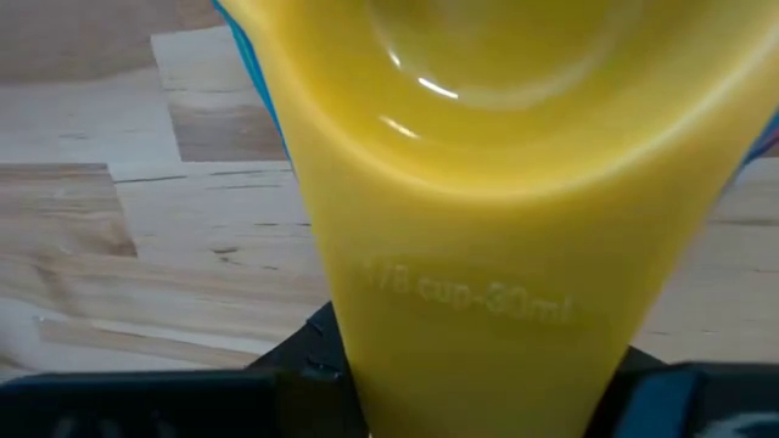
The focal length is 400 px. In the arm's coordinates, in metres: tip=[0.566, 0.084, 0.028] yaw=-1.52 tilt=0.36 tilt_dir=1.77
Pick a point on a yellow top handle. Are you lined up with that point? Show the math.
Yellow top handle: pixel (469, 303)
Going straight down, the gripper lands at: (434, 287)
Gap right in the image: about 0.017 m
Gap up in the image: about 0.030 m (measured in the arm's xy plane; from this camera angle, the point appears below the landing spot)
Image right, in the arm's axes = (cos(yaw), sin(yaw)) = (cos(-1.52), sin(-1.52)) = (0.051, -0.999)
Image up, in the arm's axes = (-sin(yaw), cos(yaw)) = (0.999, 0.051)
Move = gap right * image right + gap up * image up = 0.017 * (0.051, -0.999) + 0.030 * (0.999, 0.051) = (0.031, -0.015) m
Goal = tip + move = (0.566, 0.084) + (0.031, -0.015) = (0.597, 0.069) m
Length of the move = sqrt(0.031^2 + (-0.015)^2) = 0.034 m
Lined up (within 0.02 m)? 0.034 >= 0.02, so no
